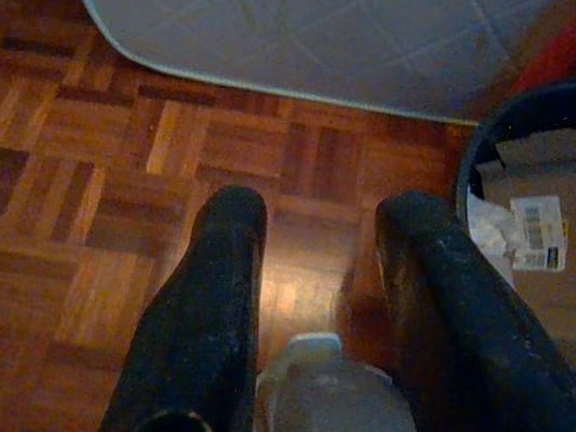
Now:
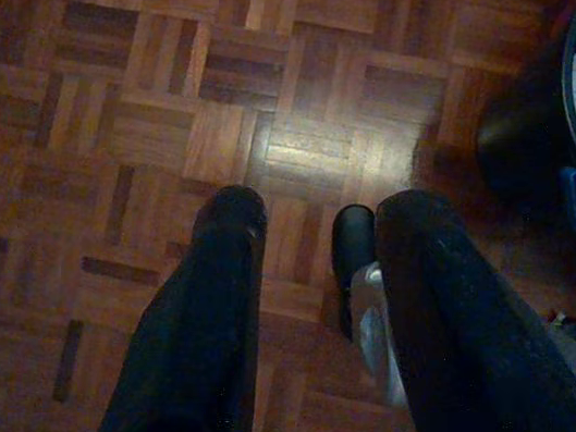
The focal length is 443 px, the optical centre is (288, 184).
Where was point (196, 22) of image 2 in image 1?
[92, 164]
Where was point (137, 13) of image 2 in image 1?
[27, 155]
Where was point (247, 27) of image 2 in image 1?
[148, 171]
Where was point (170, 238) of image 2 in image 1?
[25, 425]
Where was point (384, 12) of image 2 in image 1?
[292, 157]
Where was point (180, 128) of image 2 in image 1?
[58, 281]
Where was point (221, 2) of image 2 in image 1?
[122, 145]
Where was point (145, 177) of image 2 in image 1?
[5, 343]
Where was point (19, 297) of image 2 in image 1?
out of view
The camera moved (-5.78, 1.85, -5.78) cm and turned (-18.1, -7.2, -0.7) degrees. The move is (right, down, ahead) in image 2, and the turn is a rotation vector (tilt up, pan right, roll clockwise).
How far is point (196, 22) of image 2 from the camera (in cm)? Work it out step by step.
Match in image 1: (92, 164)
Lens distortion: small
Without the rotation = (92, 164) rotated by (18.1, 7.2, 0.7) degrees = (146, 19)
Shift in x = 146 - 196 = -50 px
Pixels from centre = 146 - 288 = -142 px
Depth = (focal length * move right - pixels from centre * move ahead) / shift = (443 * (-5.78) - (-142) * (-5.78)) / (-50) = (-2560.54 - 820.76) / (-50) = -3381.3 / (-50) = 67.6 cm
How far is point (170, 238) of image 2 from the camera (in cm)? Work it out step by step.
Match in image 1: (25, 425)
Lens distortion: small
Without the rotation = (25, 425) rotated by (18.1, 7.2, 0.7) degrees = (116, 255)
Shift in x = 116 - 170 = -54 px
Pixels from centre = 116 - 288 = -172 px
Depth = (focal length * move right - pixels from centre * move ahead) / shift = (443 * (-5.78) - (-172) * (-5.78)) / (-54) = (-2560.54 - 994.16) / (-54) = -3554.7 / (-54) = 65.8 cm
